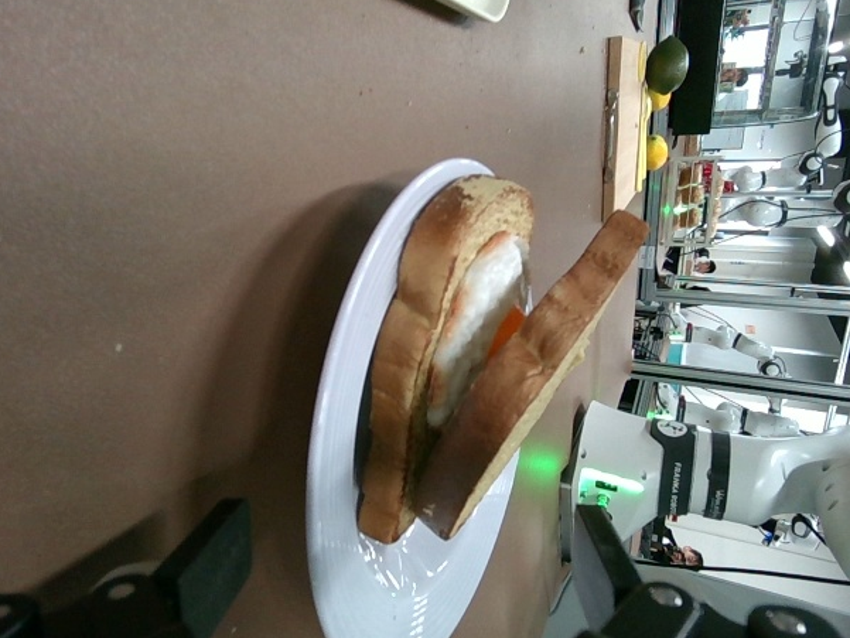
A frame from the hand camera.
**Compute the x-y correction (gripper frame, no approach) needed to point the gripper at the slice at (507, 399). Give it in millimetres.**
Right: 30 mm, then up: 37 mm.

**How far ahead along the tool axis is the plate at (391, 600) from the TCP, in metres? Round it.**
Roughly 0.05 m.

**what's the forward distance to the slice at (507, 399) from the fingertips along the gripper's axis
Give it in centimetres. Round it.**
Roughly 2 cm.

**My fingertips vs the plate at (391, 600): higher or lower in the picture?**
Higher.

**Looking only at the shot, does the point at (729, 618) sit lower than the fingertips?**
Yes.

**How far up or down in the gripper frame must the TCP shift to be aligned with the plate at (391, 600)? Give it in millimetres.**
Down: 53 mm.

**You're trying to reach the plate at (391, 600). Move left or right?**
Left.

